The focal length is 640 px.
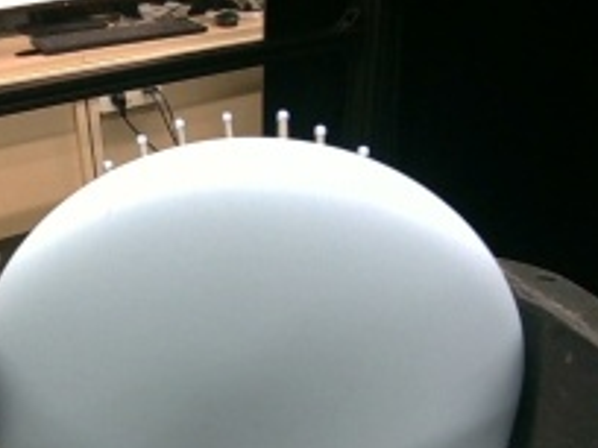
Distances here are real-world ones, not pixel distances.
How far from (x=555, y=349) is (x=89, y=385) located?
0.060 m

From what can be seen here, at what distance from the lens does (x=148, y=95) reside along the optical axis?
62.41 inches

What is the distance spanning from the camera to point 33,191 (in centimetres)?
151.6

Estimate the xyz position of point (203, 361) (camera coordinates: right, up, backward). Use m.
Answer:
(-0.011, -0.016, -0.074)

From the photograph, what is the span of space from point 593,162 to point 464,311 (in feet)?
3.730

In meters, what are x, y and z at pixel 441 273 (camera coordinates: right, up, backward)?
(0.017, -0.006, -0.083)

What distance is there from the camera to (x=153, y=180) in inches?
3.05

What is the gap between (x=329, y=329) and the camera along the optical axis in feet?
0.255

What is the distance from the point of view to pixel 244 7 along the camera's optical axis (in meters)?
1.879

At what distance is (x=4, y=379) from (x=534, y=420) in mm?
71

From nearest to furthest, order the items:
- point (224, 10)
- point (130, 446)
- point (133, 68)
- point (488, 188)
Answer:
point (130, 446) → point (133, 68) → point (488, 188) → point (224, 10)

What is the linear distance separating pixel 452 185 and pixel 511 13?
34.4cm

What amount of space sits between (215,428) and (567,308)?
49mm

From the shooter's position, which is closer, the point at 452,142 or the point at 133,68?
the point at 133,68

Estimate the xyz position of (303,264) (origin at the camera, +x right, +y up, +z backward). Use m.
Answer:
(0.000, -0.005, -0.077)

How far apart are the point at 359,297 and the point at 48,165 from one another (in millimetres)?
1582

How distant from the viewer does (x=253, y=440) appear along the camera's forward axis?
0.250 ft

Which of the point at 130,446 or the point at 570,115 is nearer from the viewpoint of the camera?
the point at 130,446

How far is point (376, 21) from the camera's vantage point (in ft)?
4.244

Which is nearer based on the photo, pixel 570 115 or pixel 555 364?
pixel 555 364

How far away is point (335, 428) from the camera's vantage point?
78 mm

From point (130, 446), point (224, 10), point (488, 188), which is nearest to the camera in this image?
point (130, 446)

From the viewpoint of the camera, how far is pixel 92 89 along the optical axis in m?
1.024
